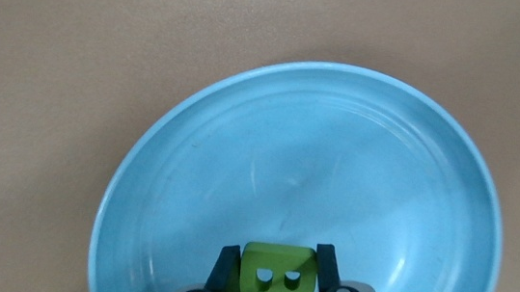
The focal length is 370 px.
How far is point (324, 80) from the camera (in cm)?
16.9
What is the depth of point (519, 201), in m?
0.212
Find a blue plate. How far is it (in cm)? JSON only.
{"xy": [310, 153], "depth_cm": 18.7}
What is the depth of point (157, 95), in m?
0.175
